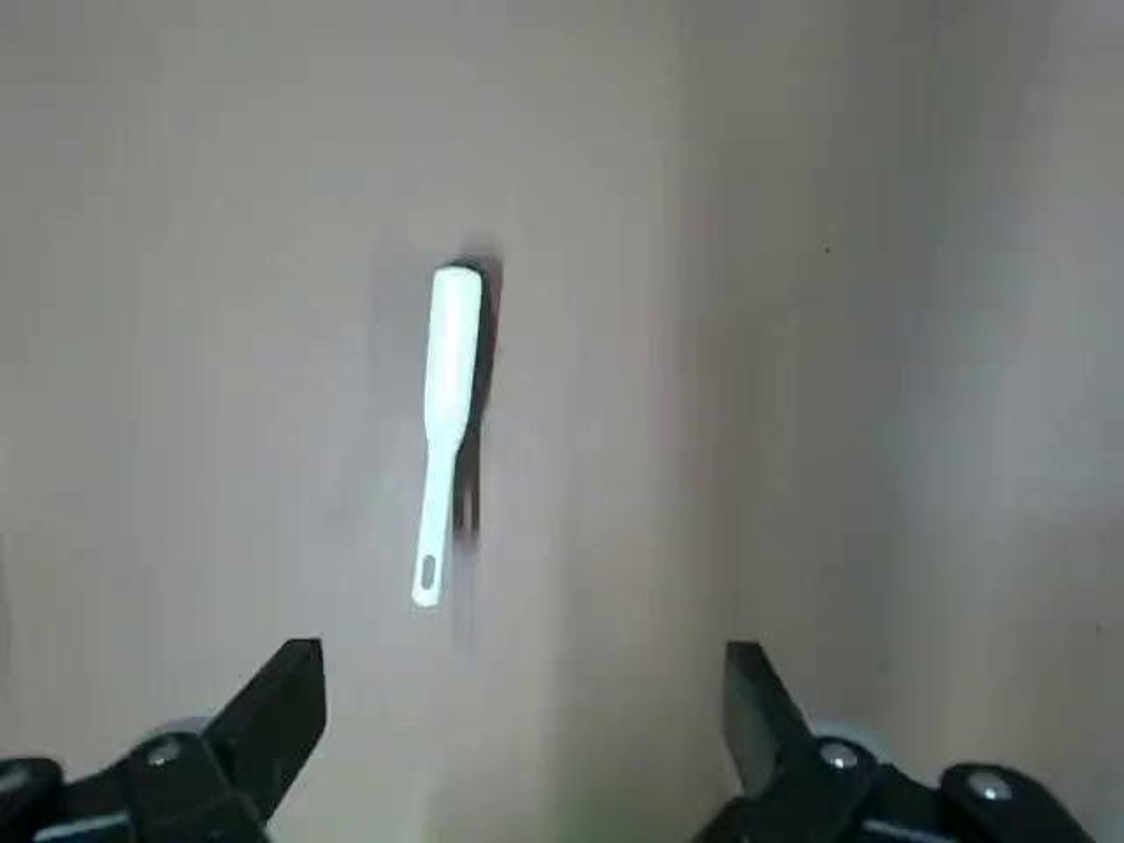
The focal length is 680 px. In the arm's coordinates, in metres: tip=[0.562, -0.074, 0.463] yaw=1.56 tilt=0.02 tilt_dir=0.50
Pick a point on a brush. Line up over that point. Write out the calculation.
Brush: pixel (450, 403)
Going straight down, the gripper lands at: (560, 414)
Error right in the image: about -0.091 m
Error up in the image: about 0.016 m
Image right, in the arm's axes = (cos(yaw), sin(yaw)) = (cos(1.56), sin(1.56)) = (0.011, 1.000)
Image up, in the arm's axes = (-sin(yaw), cos(yaw)) = (-1.000, 0.011)
Move = error right * image right + error up * image up = -0.091 * (0.011, 1.000) + 0.016 * (-1.000, 0.011) = (-0.017, -0.091) m
Target = tip + move = (0.562, -0.074) + (-0.017, -0.091) = (0.545, -0.165) m
Length of the move = sqrt((-0.017)^2 + (-0.091)^2) = 0.093 m
Already lined up (within 0.02 m)? 0.093 >= 0.02, so no
